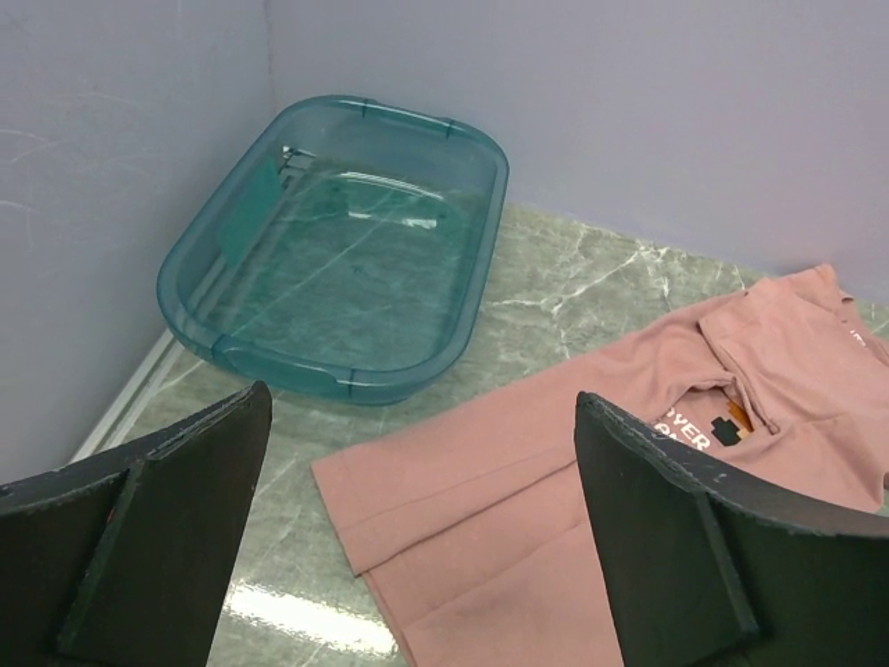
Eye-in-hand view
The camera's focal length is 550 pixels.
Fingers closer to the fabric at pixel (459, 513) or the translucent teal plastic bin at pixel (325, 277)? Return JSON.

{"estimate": "fabric"}

